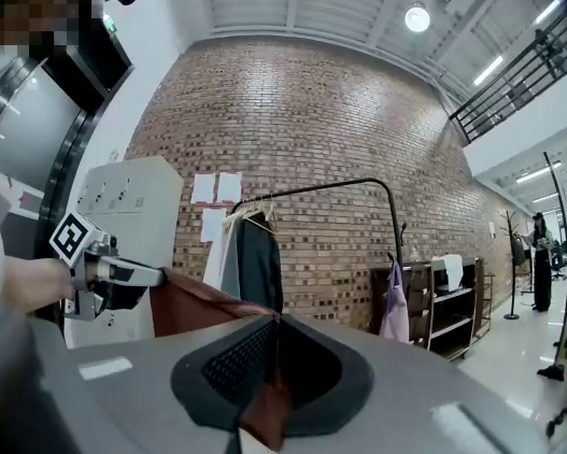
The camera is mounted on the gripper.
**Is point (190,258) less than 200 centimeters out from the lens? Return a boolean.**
true

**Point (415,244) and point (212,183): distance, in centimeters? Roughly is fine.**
222

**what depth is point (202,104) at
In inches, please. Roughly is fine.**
64

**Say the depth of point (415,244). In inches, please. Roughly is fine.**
60

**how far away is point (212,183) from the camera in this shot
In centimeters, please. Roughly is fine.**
142

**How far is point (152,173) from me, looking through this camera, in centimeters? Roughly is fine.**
96

